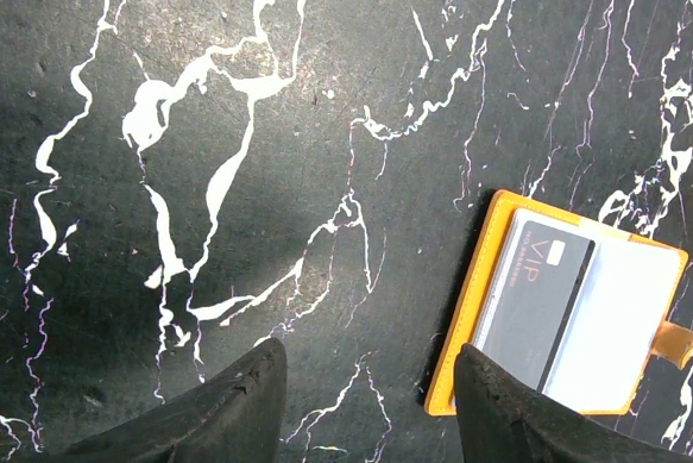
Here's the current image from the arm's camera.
Input: How far apart are the jaw tips and the black credit card at [541, 273] (centimetres)? No need to be exact. Use a full sentence.
Output: The Euclidean distance from the gripper fingertips to the black credit card at [541, 273] is 12 cm.
